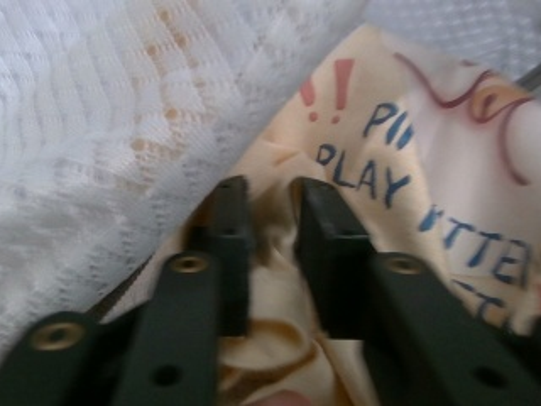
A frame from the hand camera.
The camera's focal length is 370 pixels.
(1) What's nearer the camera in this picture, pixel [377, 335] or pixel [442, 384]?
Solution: pixel [442, 384]
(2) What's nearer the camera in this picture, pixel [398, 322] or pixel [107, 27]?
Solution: pixel [398, 322]
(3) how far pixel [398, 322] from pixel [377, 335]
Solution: 8 millimeters
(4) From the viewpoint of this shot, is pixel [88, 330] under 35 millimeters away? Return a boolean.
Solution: false
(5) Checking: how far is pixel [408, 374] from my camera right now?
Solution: 59 millimeters
